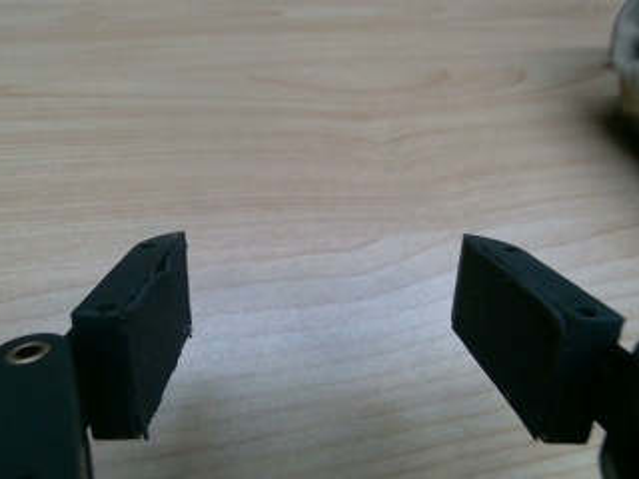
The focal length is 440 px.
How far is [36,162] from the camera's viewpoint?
0.15 m

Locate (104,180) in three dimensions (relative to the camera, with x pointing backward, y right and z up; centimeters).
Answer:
(-15.4, -8.0, 2.2)

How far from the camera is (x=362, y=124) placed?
192 mm

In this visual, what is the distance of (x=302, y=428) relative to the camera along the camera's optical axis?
0.12 m

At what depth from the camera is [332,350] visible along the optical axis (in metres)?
0.13

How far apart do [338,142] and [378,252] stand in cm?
5.5

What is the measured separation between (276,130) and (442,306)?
0.316 ft

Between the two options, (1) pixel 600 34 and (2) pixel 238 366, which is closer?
(2) pixel 238 366

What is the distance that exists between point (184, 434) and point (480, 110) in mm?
184

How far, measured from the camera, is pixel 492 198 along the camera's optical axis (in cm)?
17.7

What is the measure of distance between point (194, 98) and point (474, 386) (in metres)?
0.16

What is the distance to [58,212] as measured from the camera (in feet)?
0.47

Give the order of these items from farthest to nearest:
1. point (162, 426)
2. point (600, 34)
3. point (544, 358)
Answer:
point (600, 34) > point (162, 426) > point (544, 358)

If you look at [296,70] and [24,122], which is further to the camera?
[296,70]

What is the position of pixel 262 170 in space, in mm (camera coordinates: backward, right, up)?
(-168, -22, 27)

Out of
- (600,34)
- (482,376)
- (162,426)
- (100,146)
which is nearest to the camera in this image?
(162,426)

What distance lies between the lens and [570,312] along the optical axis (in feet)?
0.23

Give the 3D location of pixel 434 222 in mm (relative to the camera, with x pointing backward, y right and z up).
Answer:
(-165, 42, 6)

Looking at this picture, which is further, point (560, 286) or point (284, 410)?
point (284, 410)

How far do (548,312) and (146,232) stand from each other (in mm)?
120

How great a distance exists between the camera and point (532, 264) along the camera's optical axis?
0.281 feet

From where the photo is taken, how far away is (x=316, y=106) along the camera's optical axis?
0.637ft

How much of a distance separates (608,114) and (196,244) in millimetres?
205
